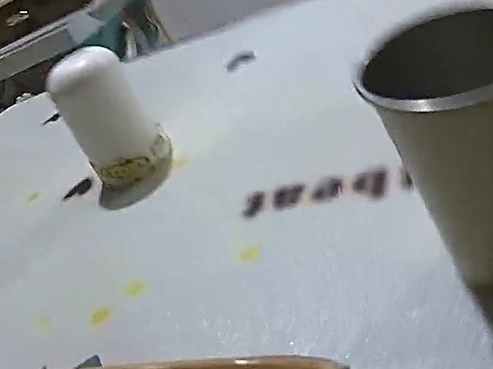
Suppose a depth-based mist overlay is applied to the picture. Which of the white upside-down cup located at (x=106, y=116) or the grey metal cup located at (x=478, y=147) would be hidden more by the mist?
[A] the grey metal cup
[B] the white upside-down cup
B
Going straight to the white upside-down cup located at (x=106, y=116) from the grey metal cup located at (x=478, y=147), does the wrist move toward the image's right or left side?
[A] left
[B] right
A
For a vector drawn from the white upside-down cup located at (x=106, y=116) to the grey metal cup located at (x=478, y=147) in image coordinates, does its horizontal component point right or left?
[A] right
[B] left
A
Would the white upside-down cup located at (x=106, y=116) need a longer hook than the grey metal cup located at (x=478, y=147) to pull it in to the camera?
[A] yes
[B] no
A
